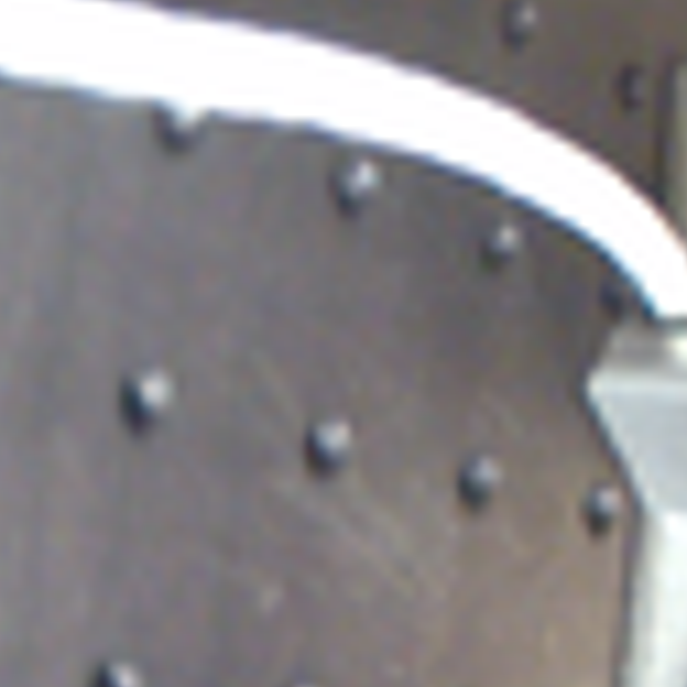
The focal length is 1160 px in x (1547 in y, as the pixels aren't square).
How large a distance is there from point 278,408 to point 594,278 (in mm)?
56

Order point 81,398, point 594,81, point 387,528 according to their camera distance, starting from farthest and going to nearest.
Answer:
point 594,81 → point 387,528 → point 81,398

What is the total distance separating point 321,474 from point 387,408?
1.2cm

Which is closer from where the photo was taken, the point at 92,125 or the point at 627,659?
the point at 92,125

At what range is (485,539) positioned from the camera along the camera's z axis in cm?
15.6

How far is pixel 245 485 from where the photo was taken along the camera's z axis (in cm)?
13.5

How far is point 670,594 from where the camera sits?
0.172 m

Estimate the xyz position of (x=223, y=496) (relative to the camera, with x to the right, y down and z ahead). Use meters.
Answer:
(-0.014, 0.013, 0.134)

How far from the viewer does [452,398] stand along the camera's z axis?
0.153 m

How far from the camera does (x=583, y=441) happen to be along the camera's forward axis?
0.549 feet

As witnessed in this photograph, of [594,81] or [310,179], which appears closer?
[310,179]

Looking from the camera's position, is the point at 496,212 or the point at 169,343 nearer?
the point at 169,343

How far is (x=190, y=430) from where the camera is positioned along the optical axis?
5.18 inches

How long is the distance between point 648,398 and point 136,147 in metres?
0.063

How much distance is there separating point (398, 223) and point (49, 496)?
0.173 feet

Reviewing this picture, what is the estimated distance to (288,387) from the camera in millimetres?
139

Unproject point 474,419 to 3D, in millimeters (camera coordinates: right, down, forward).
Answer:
(18, 8, 155)

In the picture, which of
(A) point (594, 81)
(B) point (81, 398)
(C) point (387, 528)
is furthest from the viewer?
(A) point (594, 81)

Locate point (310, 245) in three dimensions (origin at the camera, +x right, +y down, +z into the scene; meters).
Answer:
(-0.004, -0.009, 0.141)

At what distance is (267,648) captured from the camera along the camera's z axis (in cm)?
13.6

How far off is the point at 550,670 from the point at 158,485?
0.214 feet

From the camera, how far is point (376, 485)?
0.479 feet

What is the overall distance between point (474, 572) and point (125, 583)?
5.1cm
